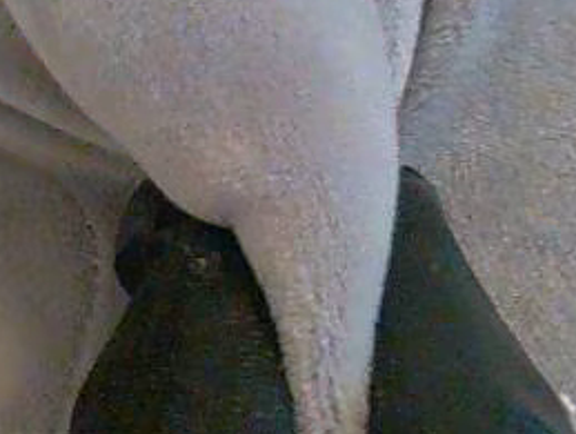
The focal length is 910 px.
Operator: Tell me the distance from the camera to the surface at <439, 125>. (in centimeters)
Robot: 9.7
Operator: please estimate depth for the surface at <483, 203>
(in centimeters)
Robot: 9.7
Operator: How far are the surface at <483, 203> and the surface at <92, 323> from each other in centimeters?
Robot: 4.5
